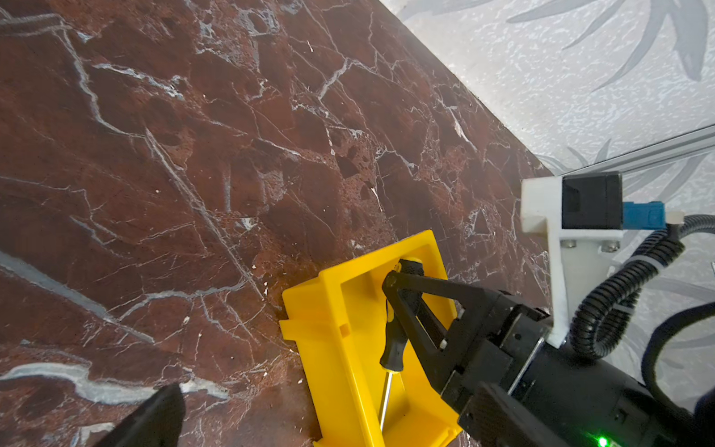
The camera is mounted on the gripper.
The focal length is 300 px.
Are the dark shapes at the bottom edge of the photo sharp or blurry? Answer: Blurry.
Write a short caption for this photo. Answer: Robot gripper at a screwdriver in a yellow bin.
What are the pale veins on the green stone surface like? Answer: Irregular and branching, but the stone is reddish-brown.
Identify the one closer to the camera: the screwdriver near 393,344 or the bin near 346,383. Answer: The bin.
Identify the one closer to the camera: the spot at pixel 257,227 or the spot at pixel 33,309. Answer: The spot at pixel 33,309.
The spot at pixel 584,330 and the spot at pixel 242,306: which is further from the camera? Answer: The spot at pixel 242,306.
